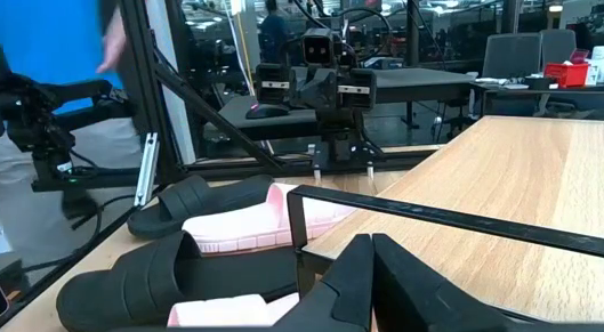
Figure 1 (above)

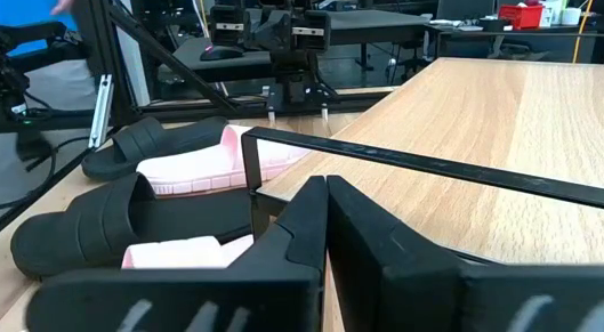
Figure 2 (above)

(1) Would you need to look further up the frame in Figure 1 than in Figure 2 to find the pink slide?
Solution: No
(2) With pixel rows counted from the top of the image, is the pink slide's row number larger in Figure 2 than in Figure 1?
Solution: No
